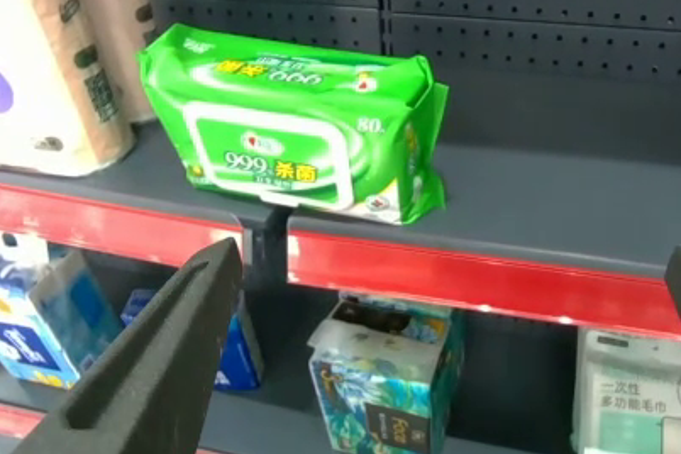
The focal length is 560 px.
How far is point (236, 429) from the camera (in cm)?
74.2
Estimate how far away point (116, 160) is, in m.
0.467
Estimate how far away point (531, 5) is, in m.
0.551
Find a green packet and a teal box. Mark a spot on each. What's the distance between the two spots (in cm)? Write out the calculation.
Green packet: at (302, 124), depth ~ 34.5 cm
Teal box: at (38, 312), depth ~ 70.6 cm
Offset across the image ~ 42.4 cm
Depth offset = 70.6 - 34.5 = 36.1 cm
Straight-line distance = sqrt(offset across the image**2 + depth offset**2) = sqrt(42.4**2 + 36.1**2) = 55.7 cm
